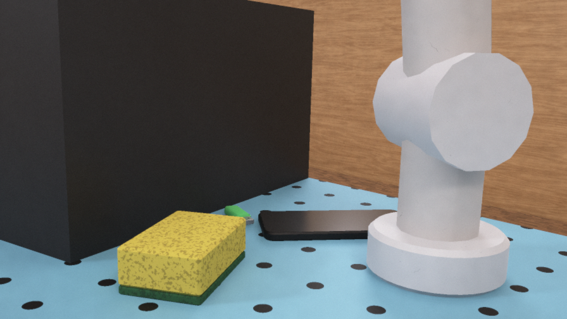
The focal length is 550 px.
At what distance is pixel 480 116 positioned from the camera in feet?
1.223

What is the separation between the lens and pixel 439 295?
0.390 m

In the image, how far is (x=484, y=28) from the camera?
37.9cm

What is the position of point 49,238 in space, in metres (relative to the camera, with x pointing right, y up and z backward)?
(-0.188, -0.064, -0.445)

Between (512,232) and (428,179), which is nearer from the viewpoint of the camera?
(428,179)

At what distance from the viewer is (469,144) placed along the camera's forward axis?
1.230ft

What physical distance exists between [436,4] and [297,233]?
23.1 centimetres

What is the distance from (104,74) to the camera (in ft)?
1.446

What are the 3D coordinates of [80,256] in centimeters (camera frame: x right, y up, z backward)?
(-16.2, -7.7, -44.2)

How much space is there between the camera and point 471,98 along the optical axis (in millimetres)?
369

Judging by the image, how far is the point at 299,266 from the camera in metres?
0.440

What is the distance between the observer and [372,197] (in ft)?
2.158

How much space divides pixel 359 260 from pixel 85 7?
29.3cm

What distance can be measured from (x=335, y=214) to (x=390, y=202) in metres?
0.109

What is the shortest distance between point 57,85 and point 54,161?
5.9cm

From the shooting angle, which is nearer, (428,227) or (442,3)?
(442,3)

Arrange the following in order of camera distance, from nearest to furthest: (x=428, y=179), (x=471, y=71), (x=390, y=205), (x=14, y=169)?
(x=471, y=71) < (x=428, y=179) < (x=14, y=169) < (x=390, y=205)
